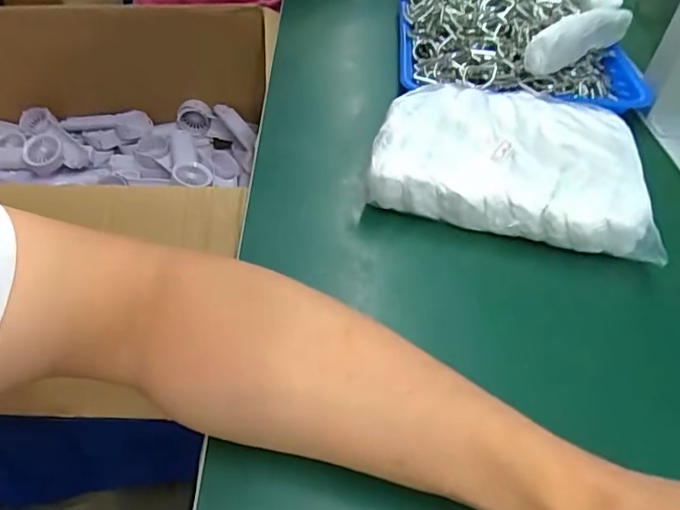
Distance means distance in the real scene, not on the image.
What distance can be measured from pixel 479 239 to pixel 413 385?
0.200 metres

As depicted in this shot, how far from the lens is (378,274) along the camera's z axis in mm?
405

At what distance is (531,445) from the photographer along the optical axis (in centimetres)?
25.0

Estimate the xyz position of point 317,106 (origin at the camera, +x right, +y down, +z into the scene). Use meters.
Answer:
(-0.025, -0.159, 0.562)

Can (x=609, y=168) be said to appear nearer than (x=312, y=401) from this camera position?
No

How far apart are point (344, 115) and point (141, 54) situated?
46.3 cm

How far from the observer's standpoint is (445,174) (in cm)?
42.7

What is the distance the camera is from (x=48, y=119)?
0.916 metres

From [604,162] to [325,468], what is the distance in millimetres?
333

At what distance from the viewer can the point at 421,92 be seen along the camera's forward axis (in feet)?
1.716

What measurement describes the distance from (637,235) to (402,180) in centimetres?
17.5

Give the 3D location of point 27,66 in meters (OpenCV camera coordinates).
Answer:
(-0.538, -0.325, 0.864)

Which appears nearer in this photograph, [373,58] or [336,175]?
[336,175]

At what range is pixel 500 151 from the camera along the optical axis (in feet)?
1.469

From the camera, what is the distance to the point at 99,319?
274 millimetres

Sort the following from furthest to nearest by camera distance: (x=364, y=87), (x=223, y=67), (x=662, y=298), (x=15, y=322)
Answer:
(x=223, y=67) → (x=364, y=87) → (x=662, y=298) → (x=15, y=322)

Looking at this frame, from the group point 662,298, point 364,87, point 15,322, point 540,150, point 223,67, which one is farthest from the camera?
point 223,67

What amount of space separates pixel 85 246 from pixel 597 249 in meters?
0.363

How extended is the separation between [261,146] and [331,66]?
0.159m

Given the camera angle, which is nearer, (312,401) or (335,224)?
(312,401)

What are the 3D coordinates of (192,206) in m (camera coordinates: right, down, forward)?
(-0.137, -0.045, 0.478)

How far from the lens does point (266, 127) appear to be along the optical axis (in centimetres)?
54.1

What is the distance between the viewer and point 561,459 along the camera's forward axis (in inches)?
9.64
